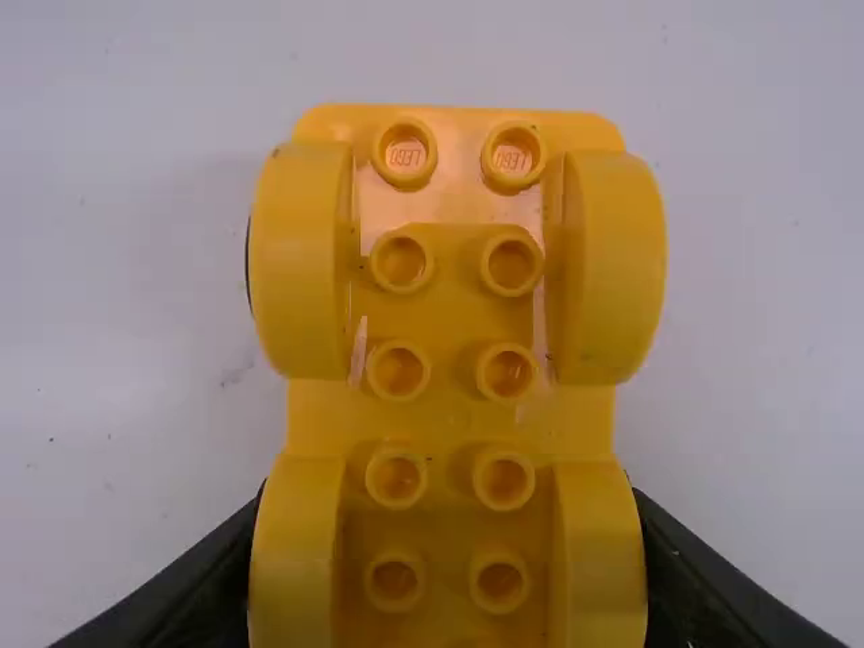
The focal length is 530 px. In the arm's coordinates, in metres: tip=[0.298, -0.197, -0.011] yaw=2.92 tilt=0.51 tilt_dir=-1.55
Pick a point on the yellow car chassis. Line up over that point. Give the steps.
Yellow car chassis: at (452, 432)
Going straight down, the gripper lands at: (446, 520)
Error right in the picture ≈ 0.003 m
Error up in the picture ≈ 0.017 m
Picture right, in the arm's axes = (cos(yaw), sin(yaw)) = (cos(2.92), sin(2.92)) = (-0.976, 0.220)
Picture up, in the arm's axes = (-sin(yaw), cos(yaw)) = (-0.220, -0.976)
Move = error right × picture right + error up × picture up = 0.003 × (-0.976, 0.220) + 0.017 × (-0.220, -0.976) = (-0.007, -0.016) m
Goal = tip + move = (0.298, -0.197) + (-0.007, -0.016) = (0.291, -0.213) m
Distance to move = √((-0.007)² + (-0.016)²) = 0.017 m
Already lined up (within 0.02 m)? 0.017 < 0.02, so yes
